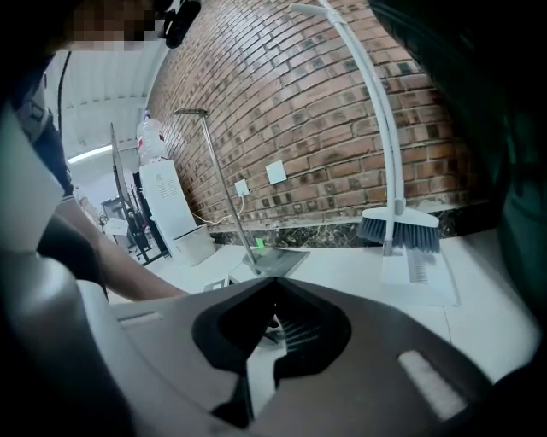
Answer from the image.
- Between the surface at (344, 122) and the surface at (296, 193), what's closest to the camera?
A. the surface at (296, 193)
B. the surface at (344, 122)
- B
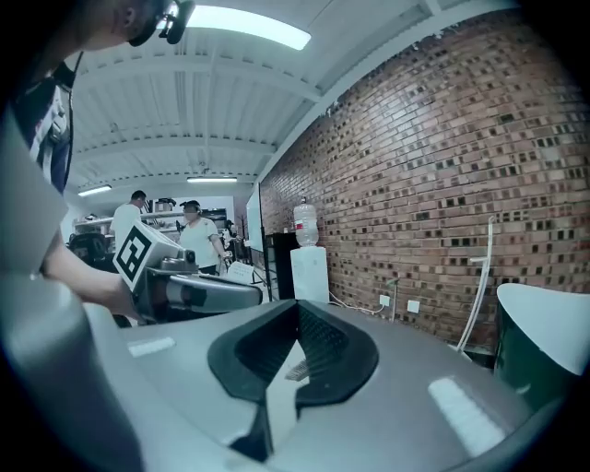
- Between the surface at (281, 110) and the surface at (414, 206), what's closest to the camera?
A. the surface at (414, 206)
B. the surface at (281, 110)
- A
